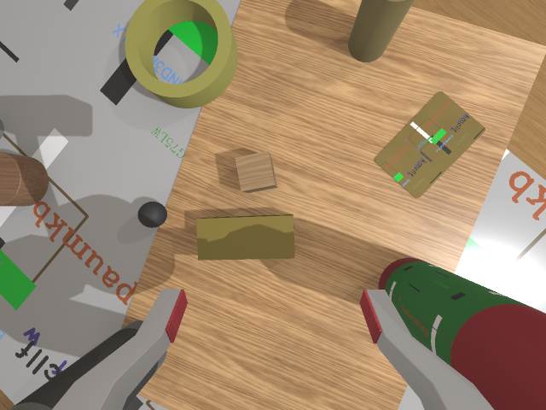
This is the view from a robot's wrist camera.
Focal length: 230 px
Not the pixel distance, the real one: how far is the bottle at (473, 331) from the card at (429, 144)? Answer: roughly 16.1 centimeters
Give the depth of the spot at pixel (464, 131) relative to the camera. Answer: roughly 20.9 centimeters
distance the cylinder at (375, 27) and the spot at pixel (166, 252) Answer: roughly 26.7 centimeters
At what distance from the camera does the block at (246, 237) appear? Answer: roughly 20.5 centimeters
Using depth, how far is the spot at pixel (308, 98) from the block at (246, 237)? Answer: roughly 14.4 centimeters
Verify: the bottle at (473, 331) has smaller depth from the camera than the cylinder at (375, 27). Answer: yep
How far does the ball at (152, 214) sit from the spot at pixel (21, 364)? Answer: roughly 23.4 centimeters
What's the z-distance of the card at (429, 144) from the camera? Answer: roughly 21.1 centimeters
